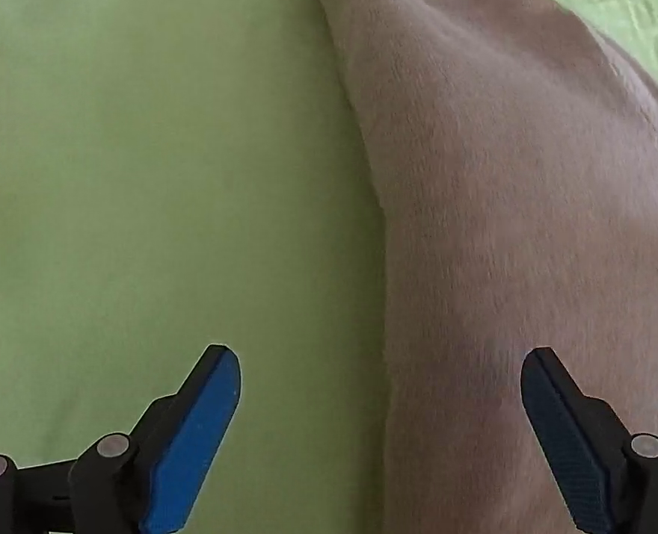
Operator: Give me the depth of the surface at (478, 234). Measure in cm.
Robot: 13.7cm.
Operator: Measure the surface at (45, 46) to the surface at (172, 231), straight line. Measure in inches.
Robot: 5.6in.
